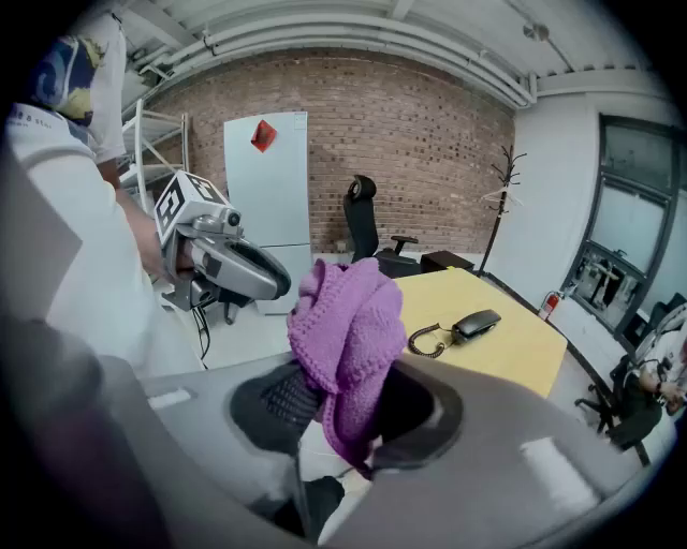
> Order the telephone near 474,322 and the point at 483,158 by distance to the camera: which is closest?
the telephone near 474,322
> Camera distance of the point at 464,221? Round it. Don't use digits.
one hundred eighty centimetres
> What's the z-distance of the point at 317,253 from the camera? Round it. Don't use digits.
one hundred eighty-three centimetres
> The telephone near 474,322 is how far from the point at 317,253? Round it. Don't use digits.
one hundred sixty-seven centimetres
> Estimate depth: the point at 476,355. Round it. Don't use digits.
thirty-two centimetres
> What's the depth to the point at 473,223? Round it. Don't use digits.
one hundred eighty-three centimetres
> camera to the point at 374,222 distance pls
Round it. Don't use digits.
one hundred forty-one centimetres
